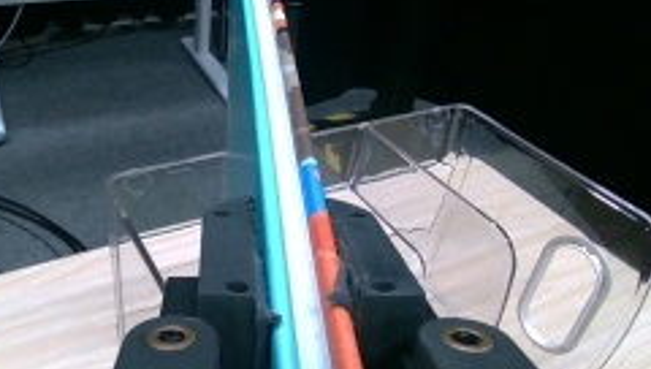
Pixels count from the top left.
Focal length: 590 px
How far does point (12, 14) lie from the point of view of this shot?
Close to 1.87 m.
Length of the straight line joining point (55, 180) and point (77, 337)?
Around 1.21 m, point to point.
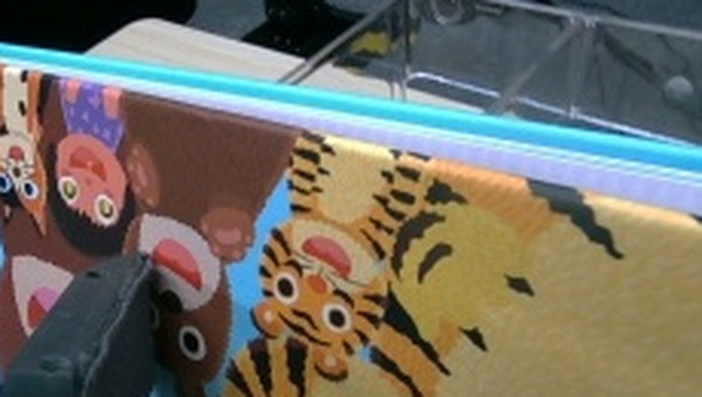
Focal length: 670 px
How far does point (511, 309) lie from the point of view of this shot?
Close to 0.07 m.
Length of the straight line joining point (511, 309) and the picture book at pixel (260, 355)?
Around 0.03 m, point to point.
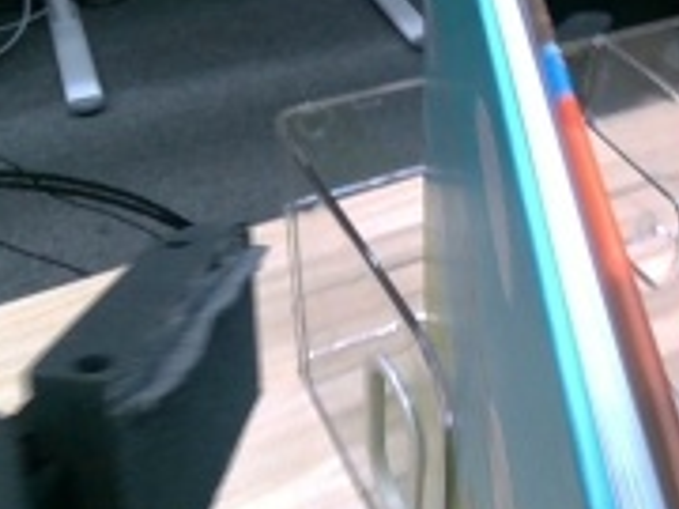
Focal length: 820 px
How far does point (303, 503) lie from the point of view of this shot?
Close to 0.35 m.
Length of the straight line joining point (303, 503) and point (356, 148)?
Around 0.15 m, point to point.
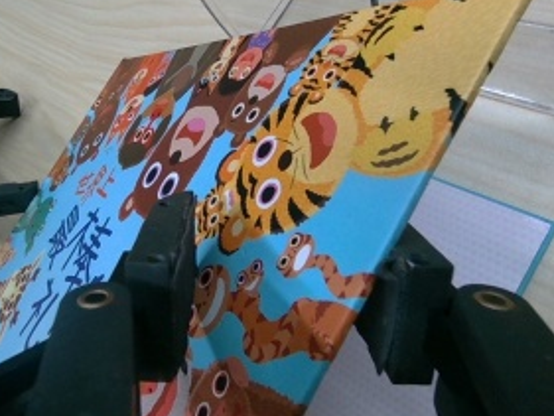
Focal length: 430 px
How far does point (411, 56) lie from the point of view of this shot?
Close to 0.09 m.
Length of the straight line joining the white inner page at pixel (485, 229) and point (251, 164)?
Around 0.12 m, point to point.
